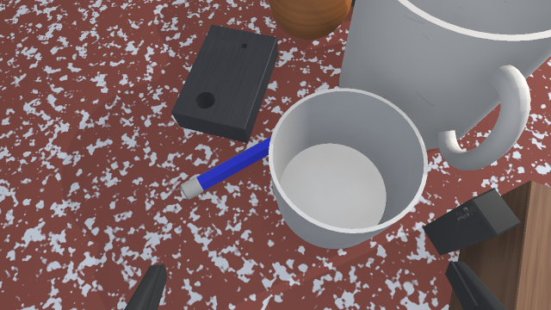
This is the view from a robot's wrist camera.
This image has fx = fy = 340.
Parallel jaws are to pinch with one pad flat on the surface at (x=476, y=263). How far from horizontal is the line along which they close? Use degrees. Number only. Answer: 0
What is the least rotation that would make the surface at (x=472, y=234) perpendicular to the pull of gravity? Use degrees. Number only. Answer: 90
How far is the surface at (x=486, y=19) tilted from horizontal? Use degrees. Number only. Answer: 89
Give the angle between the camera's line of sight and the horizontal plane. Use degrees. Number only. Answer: 66
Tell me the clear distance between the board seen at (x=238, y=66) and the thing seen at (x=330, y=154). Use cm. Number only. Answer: 3
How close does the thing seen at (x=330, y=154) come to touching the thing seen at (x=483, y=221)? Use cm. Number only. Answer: 2
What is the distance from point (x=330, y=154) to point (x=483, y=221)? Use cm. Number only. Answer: 9
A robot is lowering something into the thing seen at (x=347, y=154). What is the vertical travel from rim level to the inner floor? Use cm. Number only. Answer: 5
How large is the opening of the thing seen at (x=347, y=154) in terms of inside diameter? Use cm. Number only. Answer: 7
